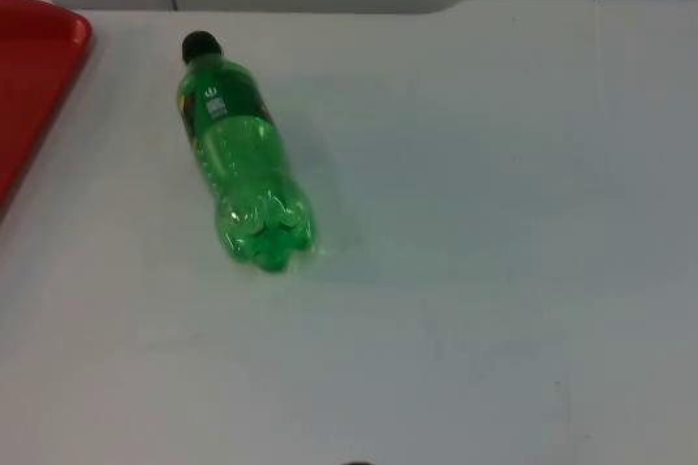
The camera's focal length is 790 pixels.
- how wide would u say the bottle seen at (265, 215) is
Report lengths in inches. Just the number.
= 2.3
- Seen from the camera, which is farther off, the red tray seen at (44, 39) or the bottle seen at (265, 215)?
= red tray
